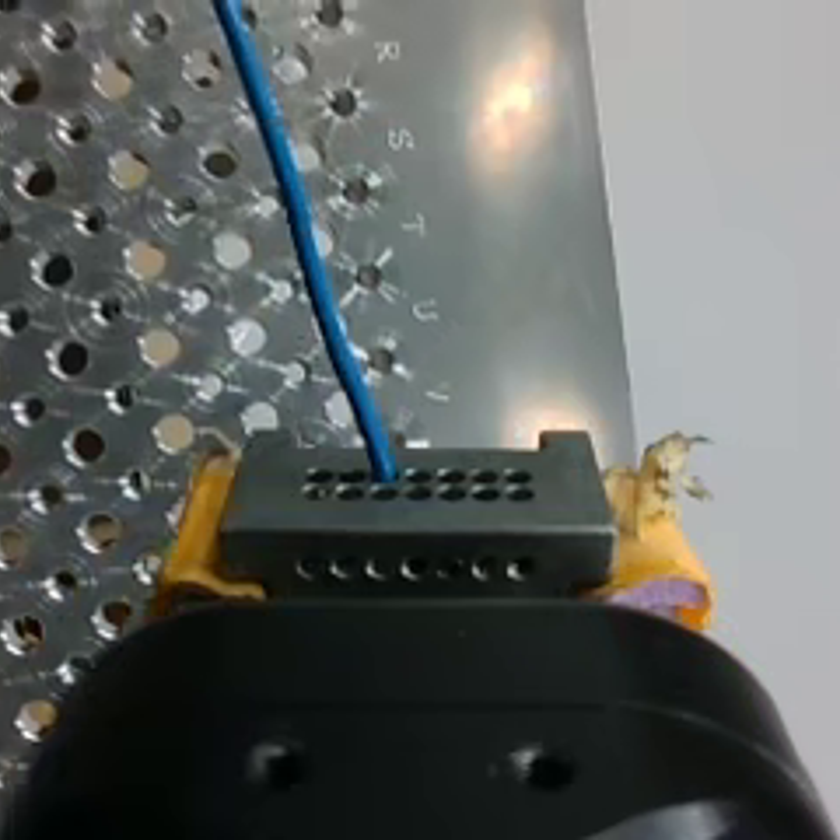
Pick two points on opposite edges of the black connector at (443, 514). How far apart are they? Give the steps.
Real size ≈ 4.1 cm
Edges: (225, 514), (610, 514)
Size in the image = 610 - 225 = 385 px
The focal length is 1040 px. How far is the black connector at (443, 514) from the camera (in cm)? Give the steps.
Distance = focal length × real size / size in the image = 1040 × 4.1 / 385 = 11.1 cm
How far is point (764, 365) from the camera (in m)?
0.275
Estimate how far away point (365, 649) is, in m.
0.082
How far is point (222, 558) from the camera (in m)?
0.113
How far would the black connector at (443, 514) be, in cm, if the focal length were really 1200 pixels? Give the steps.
Distance = focal length × real size / size in the image = 1200 × 4.1 / 385 = 12.8 cm
